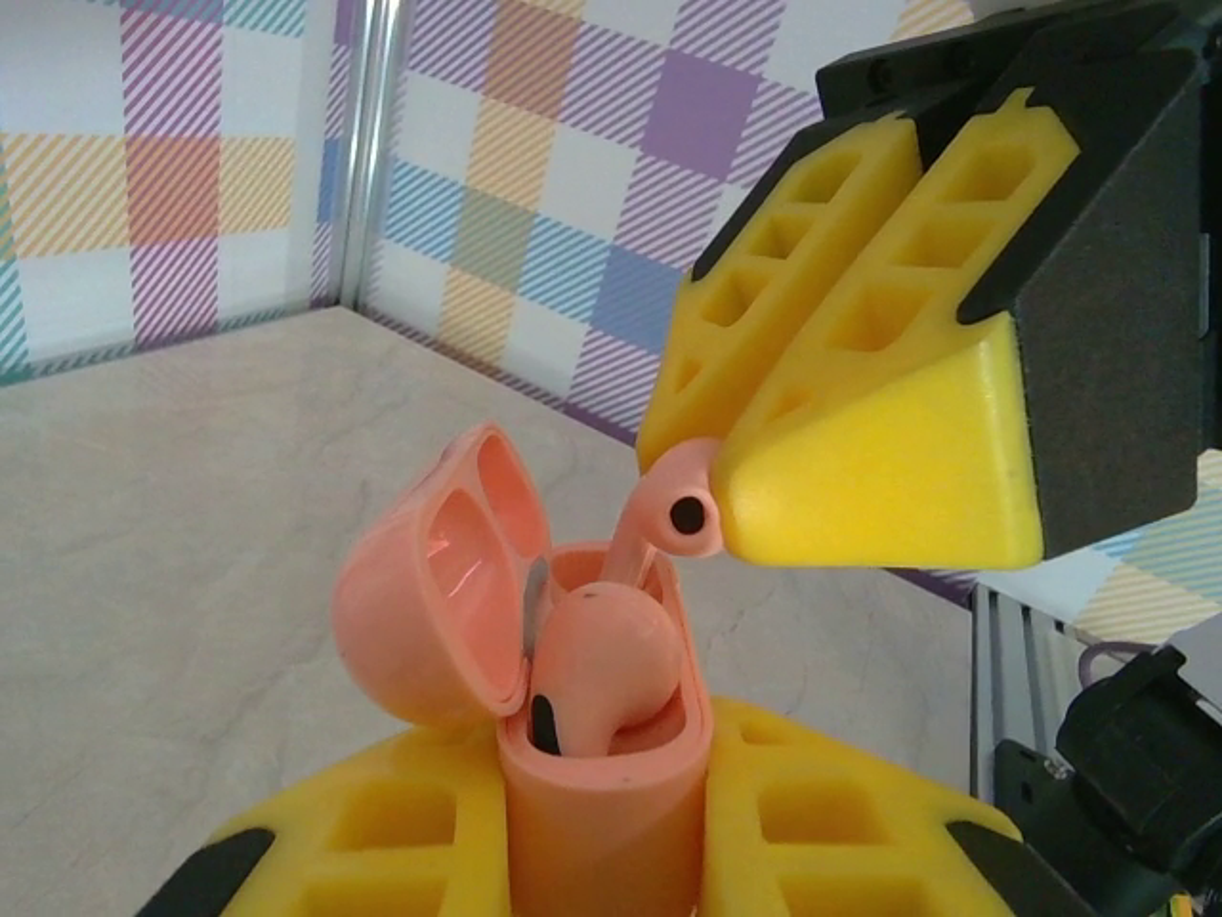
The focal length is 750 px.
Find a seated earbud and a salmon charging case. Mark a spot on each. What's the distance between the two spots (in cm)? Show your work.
Seated earbud: at (602, 660), depth ≈ 7.0 cm
Salmon charging case: at (596, 824), depth ≈ 6.4 cm
Gap in the image plane ≈ 1.3 cm
Depth gap = 7.0 - 6.4 = 0.6 cm
Distance = √(gap in the image plane² + depth gap²) = √(1.3² + 0.6²) = 1.4 cm
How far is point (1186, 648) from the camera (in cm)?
34.6
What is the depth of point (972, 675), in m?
0.566
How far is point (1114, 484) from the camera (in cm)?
9.0
